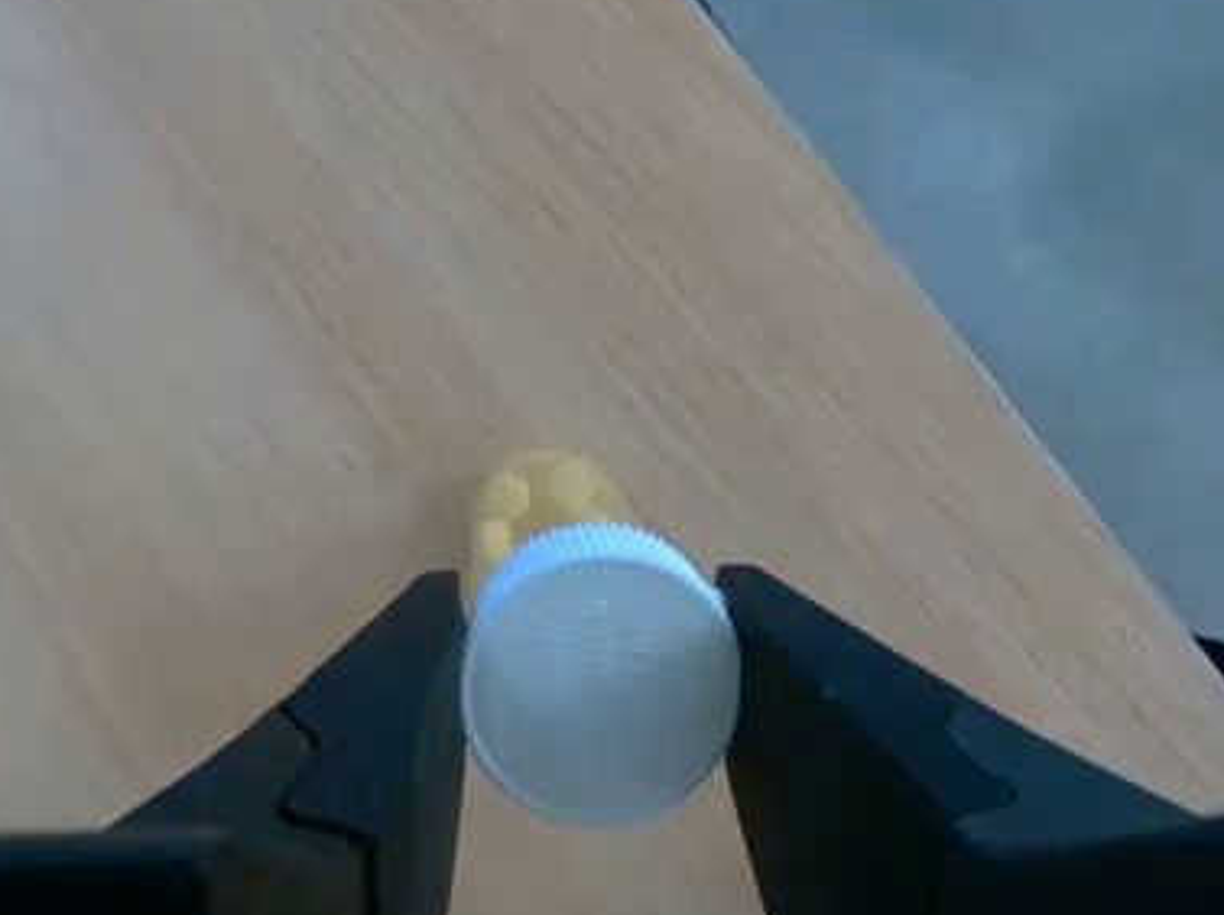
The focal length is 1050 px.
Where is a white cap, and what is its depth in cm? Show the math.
Position in the image: (602, 640)
Endpoints: (600, 524), (600, 825)
Apparent span = 825 − 524 = 301 px
Physical span ≈ 2.7 cm
Distance from the camera = focal length × physical span / apparent span = 1050 × 2.7 / 301 = 9.4 cm
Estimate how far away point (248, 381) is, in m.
0.156
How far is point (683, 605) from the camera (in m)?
0.092
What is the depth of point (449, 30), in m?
0.160
